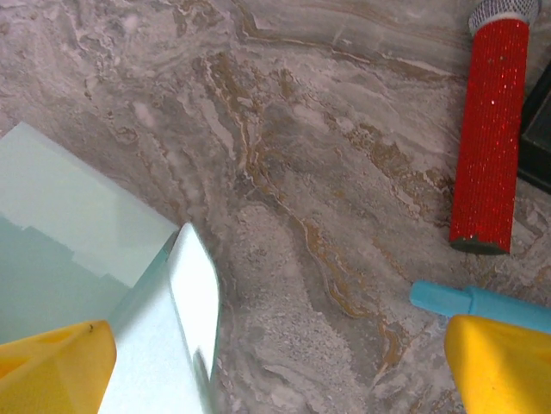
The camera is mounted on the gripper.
**What's the camera depth reading for the red microphone @ (489, 129)?
1. 146 mm
2. 419 mm
3. 247 mm**
3

**Which one is deeper in the image, the teal-blue microphone @ (469, 300) or the point at (32, 105)?
1. the point at (32, 105)
2. the teal-blue microphone @ (469, 300)**
1

**I'd like the distance from the camera to the point at (498, 400).
1. 50 mm
2. 23 mm
3. 74 mm
4. 34 mm**
3

**At what distance from the camera does the point at (531, 278) appear?
1. 252 mm
2. 130 mm**
1

**For this image, determine the depth of the point at (316, 103).
1. 193 mm
2. 482 mm
3. 305 mm**
3

**For the point at (402, 318) and the point at (361, 19), which is farther from the camera?
1. the point at (361, 19)
2. the point at (402, 318)**
1

**Tell me if the point at (250, 331) is beyond 470 mm from the camera.
1. Yes
2. No**
2

**How far off is the point at (32, 105) from the red microphone @ (489, 129)?
1. 184 mm
2. 612 mm
3. 410 mm
4. 275 mm**
3

